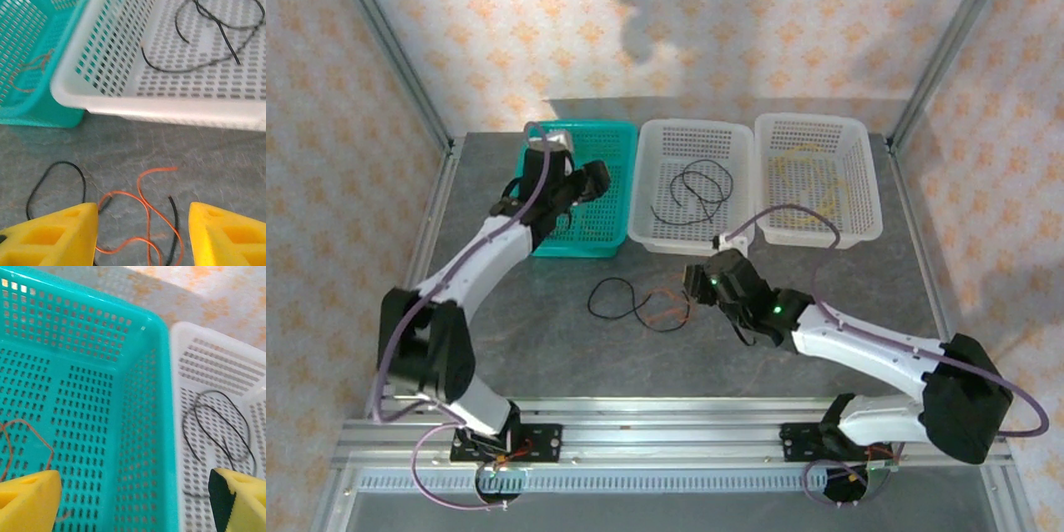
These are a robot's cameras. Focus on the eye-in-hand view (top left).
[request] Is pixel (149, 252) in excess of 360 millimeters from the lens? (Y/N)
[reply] N
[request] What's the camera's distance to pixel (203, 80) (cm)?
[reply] ~27.7 centimeters
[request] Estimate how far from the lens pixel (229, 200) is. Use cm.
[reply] ~21.5 centimeters
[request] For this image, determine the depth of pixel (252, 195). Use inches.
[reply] ~8.2 inches
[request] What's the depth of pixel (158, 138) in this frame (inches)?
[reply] ~10.9 inches
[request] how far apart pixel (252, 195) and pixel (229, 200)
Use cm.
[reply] ~2.3 centimeters
